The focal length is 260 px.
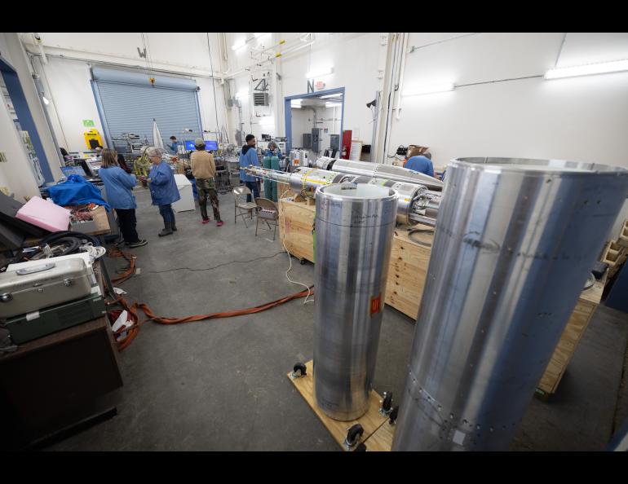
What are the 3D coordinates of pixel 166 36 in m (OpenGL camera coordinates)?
(-5.13, 7.18, -9.21)

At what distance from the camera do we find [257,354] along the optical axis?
226 cm

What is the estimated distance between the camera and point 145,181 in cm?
717

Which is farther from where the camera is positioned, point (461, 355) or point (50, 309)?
point (50, 309)

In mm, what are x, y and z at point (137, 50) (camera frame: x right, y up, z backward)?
(-5955, 6477, -8914)

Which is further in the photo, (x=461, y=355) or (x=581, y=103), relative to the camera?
(x=581, y=103)

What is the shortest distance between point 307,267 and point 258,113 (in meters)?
7.53

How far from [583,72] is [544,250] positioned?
3.99m

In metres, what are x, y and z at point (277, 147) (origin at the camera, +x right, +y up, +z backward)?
(-0.96, 2.48, -6.97)

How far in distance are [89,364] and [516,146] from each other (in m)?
5.20

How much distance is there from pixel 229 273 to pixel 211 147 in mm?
6876

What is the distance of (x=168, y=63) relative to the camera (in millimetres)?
9523

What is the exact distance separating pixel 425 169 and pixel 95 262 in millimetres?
3705

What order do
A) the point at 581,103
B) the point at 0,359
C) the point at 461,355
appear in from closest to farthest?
1. the point at 461,355
2. the point at 0,359
3. the point at 581,103

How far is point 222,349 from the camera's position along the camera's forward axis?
2.32 meters

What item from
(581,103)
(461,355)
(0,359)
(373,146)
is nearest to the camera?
(461,355)

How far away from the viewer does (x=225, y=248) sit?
4.20 meters

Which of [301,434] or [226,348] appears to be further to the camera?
[226,348]

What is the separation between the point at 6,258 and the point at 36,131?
4.92 metres

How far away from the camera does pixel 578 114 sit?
317 cm

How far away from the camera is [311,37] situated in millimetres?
6441

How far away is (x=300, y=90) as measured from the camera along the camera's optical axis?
728cm

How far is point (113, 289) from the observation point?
2.84 metres
